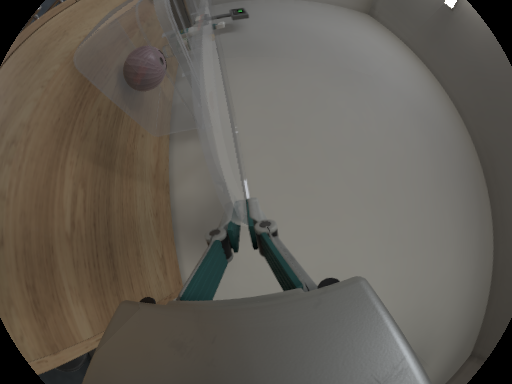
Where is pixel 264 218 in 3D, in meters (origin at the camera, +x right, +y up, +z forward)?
(0.007, -0.023, 0.146)

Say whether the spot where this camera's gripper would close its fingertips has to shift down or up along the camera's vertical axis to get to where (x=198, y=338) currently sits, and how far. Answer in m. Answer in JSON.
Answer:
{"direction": "down", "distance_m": 0.016}

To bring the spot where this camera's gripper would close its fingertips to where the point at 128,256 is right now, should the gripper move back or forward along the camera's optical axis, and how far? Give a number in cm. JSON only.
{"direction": "forward", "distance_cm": 7.5}

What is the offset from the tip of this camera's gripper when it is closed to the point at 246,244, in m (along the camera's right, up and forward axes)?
(-0.013, -0.116, 0.276)

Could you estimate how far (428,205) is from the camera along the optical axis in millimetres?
441

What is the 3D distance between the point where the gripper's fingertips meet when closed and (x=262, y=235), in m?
0.060

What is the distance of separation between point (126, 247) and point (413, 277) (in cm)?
85.8

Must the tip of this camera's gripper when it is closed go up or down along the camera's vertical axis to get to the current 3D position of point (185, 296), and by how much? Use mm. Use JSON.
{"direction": "down", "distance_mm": 27}

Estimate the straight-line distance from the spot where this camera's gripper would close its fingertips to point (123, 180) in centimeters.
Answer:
28.1

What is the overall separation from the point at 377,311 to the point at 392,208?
0.597 meters

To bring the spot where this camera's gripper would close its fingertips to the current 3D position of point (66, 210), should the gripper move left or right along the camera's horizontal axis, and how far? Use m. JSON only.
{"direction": "left", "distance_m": 0.245}

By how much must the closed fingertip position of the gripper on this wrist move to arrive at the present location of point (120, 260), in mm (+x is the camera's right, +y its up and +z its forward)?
(-227, -96, 50)

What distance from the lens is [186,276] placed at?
42.8cm

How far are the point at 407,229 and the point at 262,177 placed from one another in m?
0.545

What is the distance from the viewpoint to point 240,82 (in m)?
0.584

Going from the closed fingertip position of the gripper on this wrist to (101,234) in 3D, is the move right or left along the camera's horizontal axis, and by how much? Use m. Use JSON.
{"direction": "left", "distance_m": 0.237}

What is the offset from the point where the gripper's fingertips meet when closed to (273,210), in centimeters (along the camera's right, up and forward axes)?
(6.0, -2.6, 29.5)

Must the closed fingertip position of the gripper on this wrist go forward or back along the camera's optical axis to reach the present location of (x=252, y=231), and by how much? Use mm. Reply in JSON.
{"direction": "back", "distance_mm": 41}

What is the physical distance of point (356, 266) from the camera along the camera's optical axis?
416mm

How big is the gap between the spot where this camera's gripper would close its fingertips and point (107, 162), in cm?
28.0
